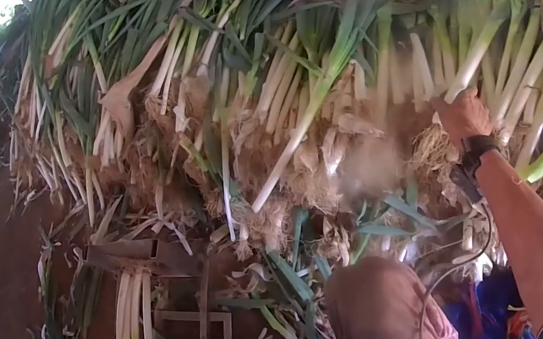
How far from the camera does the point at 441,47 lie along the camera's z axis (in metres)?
0.602

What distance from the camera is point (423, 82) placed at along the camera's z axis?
0.564 meters

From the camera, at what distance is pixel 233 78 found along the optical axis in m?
0.833

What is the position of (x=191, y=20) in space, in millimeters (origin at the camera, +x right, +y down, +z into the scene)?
(-284, -461, 915)

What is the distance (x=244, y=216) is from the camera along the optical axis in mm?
821

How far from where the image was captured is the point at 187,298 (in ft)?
3.027

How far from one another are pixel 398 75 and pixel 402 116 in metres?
0.112

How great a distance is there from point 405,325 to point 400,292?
4.4cm

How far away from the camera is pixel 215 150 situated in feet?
2.624

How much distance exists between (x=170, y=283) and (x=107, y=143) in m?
0.508

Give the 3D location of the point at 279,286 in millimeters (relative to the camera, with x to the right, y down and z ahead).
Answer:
(10, 309, 819)

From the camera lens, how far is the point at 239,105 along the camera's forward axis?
2.495 feet

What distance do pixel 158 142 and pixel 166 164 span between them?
0.074 m

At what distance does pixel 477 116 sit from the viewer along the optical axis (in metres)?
0.407

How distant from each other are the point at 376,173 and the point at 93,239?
117.2 centimetres

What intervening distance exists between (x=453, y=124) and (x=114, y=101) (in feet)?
2.849

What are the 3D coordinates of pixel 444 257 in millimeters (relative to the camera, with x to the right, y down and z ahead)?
(422, 220, 687)

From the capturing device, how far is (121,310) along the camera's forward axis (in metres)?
0.741
